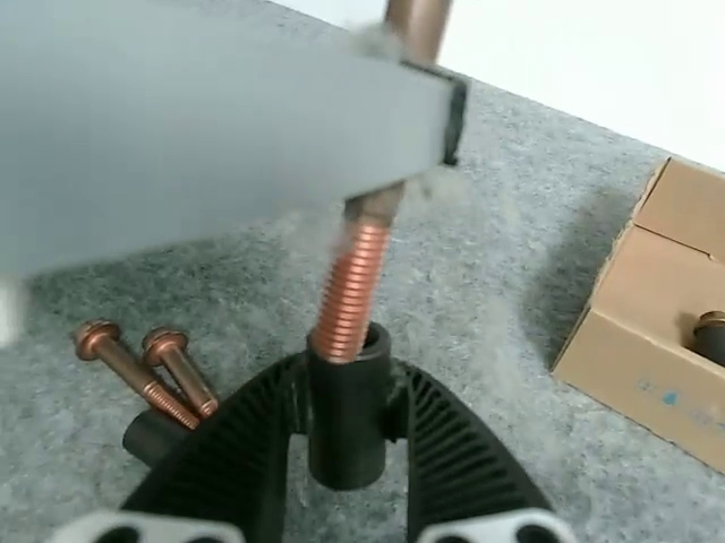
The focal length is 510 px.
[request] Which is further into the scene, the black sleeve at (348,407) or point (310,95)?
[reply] the black sleeve at (348,407)
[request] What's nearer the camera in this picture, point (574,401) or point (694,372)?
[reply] point (694,372)
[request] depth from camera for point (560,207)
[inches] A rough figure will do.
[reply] 13in
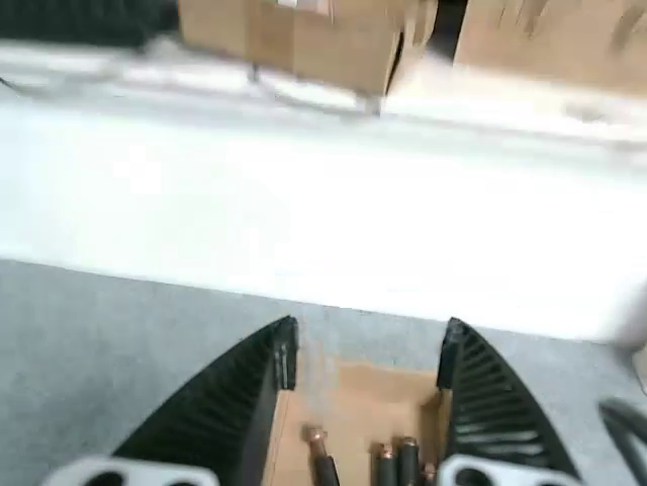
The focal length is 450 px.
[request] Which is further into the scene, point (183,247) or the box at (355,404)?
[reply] point (183,247)
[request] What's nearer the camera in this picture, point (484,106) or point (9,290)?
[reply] point (484,106)
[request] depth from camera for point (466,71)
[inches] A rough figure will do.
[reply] 15in
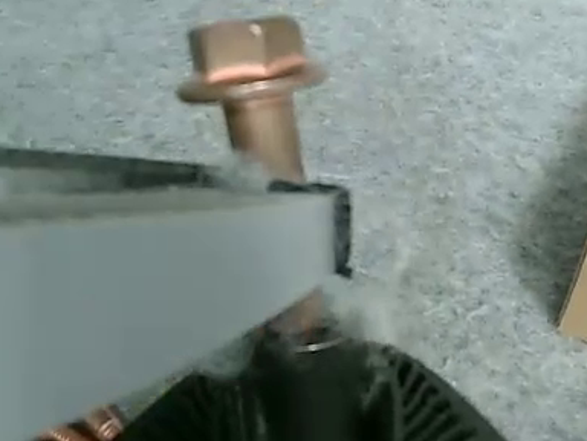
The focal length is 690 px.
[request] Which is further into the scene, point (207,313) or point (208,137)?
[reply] point (208,137)
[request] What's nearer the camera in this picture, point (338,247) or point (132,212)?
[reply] point (132,212)
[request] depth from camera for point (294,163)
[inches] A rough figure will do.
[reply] 4in
